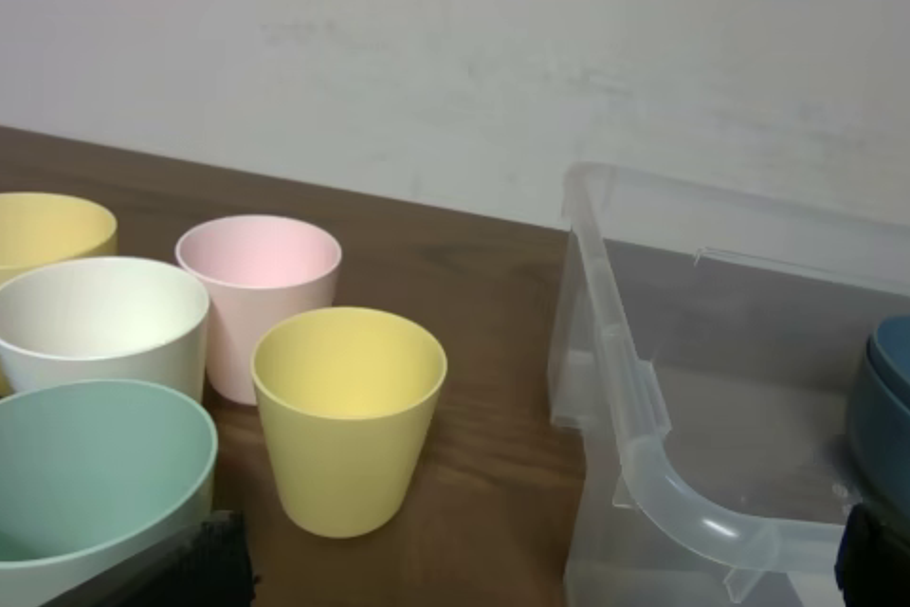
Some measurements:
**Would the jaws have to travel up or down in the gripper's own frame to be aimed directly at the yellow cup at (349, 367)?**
Down

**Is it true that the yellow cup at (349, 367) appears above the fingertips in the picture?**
Yes

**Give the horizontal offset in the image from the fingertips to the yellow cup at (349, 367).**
8.7cm left

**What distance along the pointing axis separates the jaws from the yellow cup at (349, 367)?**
Approximately 18.3cm

